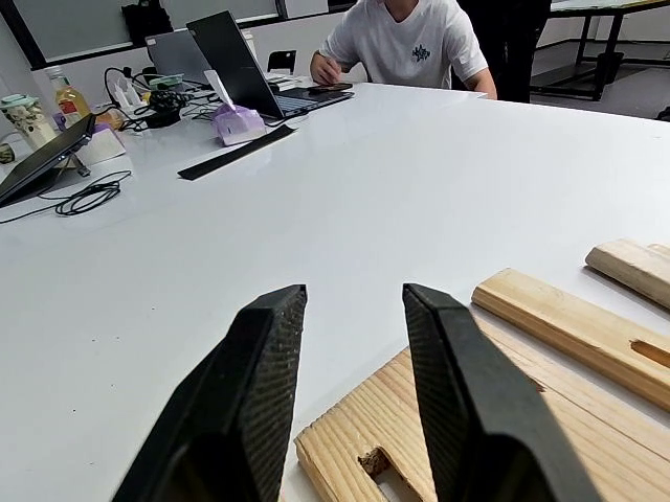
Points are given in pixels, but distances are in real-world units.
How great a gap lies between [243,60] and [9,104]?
0.580 meters

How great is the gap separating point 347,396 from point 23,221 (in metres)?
0.650

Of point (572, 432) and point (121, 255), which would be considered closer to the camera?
point (572, 432)

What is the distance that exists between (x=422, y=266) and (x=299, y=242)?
14.3 cm

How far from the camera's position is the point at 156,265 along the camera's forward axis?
1.198 feet

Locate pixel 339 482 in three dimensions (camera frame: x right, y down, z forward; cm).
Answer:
(-0.2, 10.1, 15.2)

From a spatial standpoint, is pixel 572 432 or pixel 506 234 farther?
pixel 506 234

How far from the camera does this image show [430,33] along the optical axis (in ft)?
3.116

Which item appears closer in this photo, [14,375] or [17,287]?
[14,375]

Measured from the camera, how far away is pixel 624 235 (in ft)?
0.987

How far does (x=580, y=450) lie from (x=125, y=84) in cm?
143.7

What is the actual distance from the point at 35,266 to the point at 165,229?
0.532 ft

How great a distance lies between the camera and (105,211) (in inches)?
19.90

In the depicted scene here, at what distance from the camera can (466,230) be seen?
34.2 cm

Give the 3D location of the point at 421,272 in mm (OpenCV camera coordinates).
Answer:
(72, 1, 299)

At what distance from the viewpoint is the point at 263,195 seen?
0.479 metres

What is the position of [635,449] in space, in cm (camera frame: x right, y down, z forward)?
(13.7, 8.4, 14.7)

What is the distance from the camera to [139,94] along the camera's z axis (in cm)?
108.7

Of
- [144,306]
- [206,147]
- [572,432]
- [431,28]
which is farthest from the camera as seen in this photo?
[431,28]

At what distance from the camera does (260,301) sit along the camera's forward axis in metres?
0.081

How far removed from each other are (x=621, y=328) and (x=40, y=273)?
1.886ft

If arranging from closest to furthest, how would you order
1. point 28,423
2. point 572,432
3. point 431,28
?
1. point 572,432
2. point 28,423
3. point 431,28

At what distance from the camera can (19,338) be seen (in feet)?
0.976
